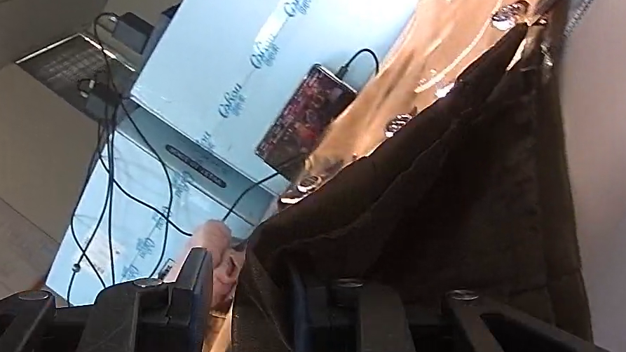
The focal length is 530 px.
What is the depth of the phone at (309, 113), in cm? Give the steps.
Actual size ≈ 15.8 cm
Endpoints: (270, 165), (337, 77)
Apparent size = √((337 − 270)² + (165 − 77)²) = 111 px
Distance = focal length × actual size ÷ apparent size = 530 × 15.8 ÷ 111 = 75.4 cm
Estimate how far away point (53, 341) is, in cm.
7.9
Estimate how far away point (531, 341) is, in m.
0.069
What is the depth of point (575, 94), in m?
0.174
